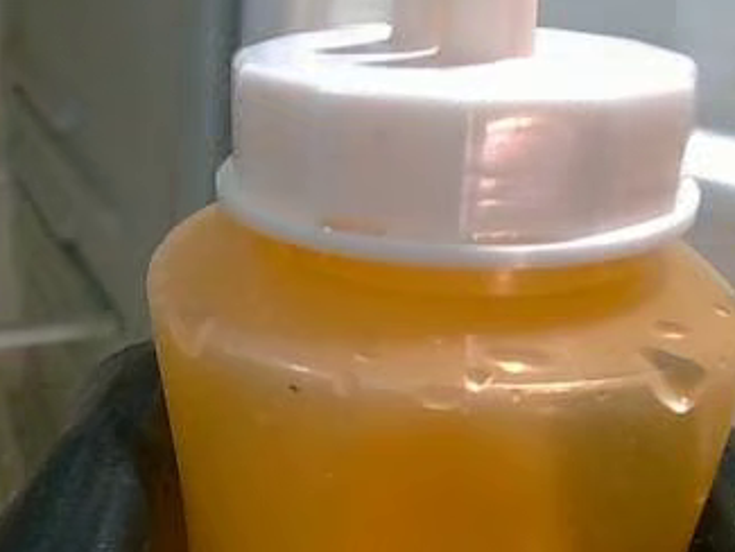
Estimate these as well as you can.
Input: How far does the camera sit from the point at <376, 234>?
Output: 6.1 cm.
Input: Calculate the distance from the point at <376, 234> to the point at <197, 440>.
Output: 2.0 cm.
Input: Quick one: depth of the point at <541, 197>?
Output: 6.0 cm.
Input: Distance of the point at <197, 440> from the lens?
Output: 6.5 cm.
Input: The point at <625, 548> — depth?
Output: 6.2 cm.
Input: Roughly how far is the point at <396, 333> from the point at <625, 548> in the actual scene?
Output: 2.2 cm.
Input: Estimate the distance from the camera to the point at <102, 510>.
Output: 6.2 cm.
